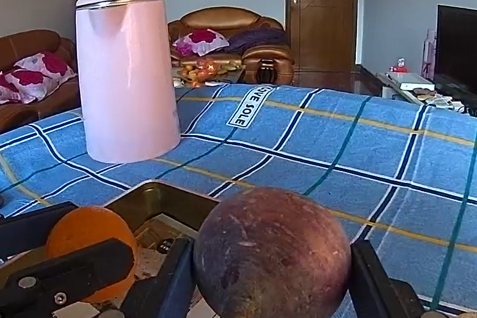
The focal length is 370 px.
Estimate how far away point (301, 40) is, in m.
4.309
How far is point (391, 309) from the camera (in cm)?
8.1
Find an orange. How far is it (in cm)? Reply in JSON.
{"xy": [89, 235], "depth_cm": 14.5}
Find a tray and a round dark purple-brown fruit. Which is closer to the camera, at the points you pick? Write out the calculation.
Tray: pixel (170, 190), depth ~ 30.8 cm
Round dark purple-brown fruit: pixel (271, 271), depth ~ 9.4 cm
Depths: 9.4 < 30.8
Answer: round dark purple-brown fruit
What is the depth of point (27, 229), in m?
0.151
